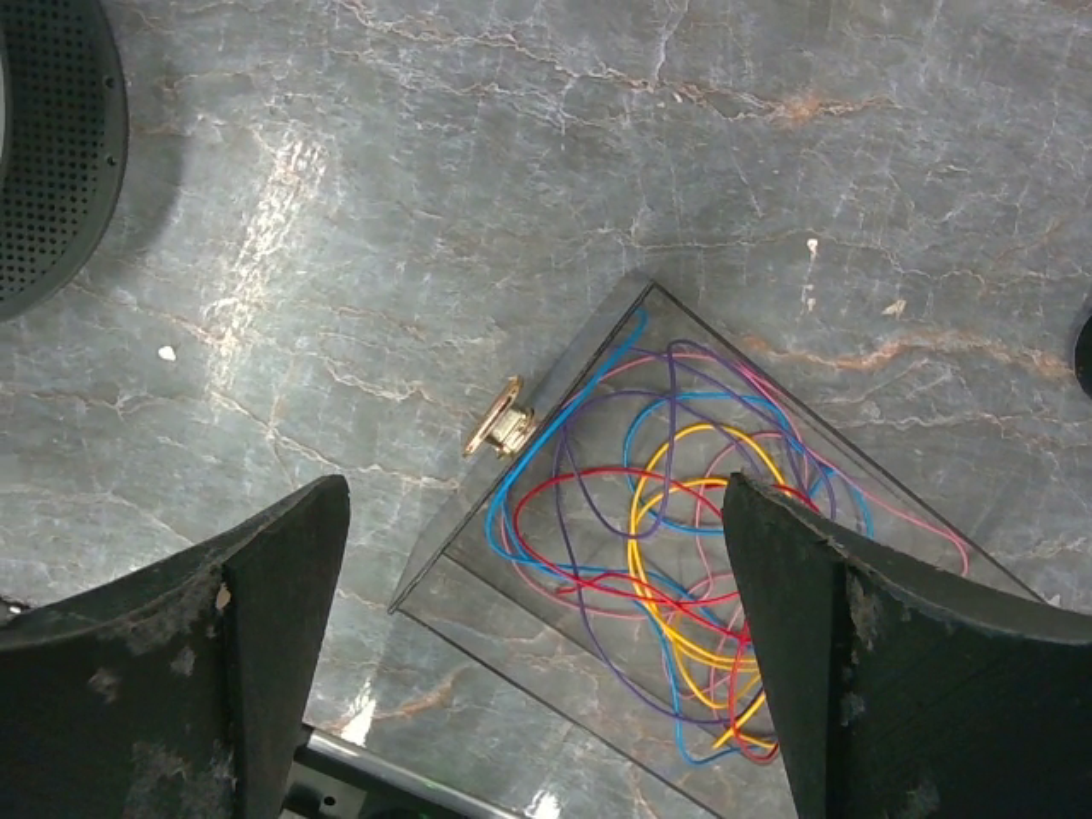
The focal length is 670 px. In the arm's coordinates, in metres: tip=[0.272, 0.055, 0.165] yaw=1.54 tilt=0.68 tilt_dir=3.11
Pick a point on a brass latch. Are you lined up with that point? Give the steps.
Brass latch: pixel (499, 418)
Spot straight below the gripper: (533, 380)
Offset right in the picture ≈ -0.014 m
Offset up in the picture ≈ -0.008 m
Picture right, in the arm's axes = (cos(yaw), sin(yaw)) = (cos(1.54), sin(1.54)) = (0.031, 1.000)
Picture up, in the arm's axes = (-sin(yaw), cos(yaw)) = (-1.000, 0.031)
Move = offset right · picture right + offset up · picture up = -0.014 · (0.031, 1.000) + (-0.008) · (-1.000, 0.031) = (0.008, -0.014) m
Goal = tip + move = (0.272, 0.055) + (0.008, -0.014) = (0.280, 0.041) m
Length of the move = √(0.008² + (-0.014)²) = 0.016 m
Lined up (within 0.02 m)? 0.016 < 0.02, so yes
